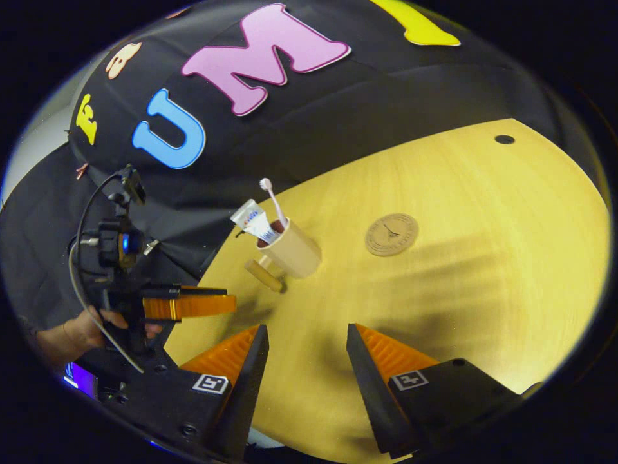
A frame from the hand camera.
Query: Say the depth of point 244,258. Give it in inches.
Result: 23.0 inches.
Query: Give the depth of point 261,189 relative to the camera. Give it in inches.
Result: 29.0 inches.
Query: Tell me how far into the scene point 322,145 sits, measured from the camera. Give it in inches.
Result: 21.1 inches.
Query: Can you tell how far point 306,380 is from the camera? Give it in inches.
Result: 7.7 inches.
Query: How far is point 261,189 located from point 306,380? Give it in inches.
Result: 27.1 inches.
Query: What is the Euclidean distance between point 322,145 and point 244,258? Give it in inches.
Result: 17.1 inches.
